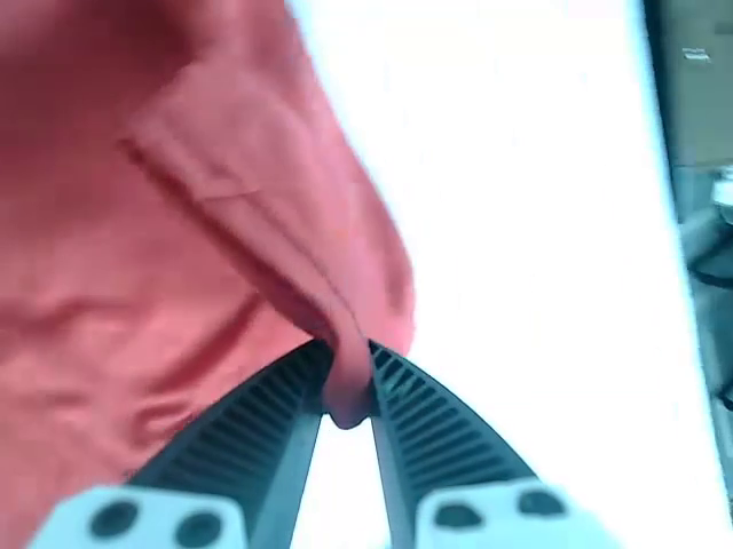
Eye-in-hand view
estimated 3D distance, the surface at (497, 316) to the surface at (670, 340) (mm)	166
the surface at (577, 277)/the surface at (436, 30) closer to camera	surface at (436, 30)
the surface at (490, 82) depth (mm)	300
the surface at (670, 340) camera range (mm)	387
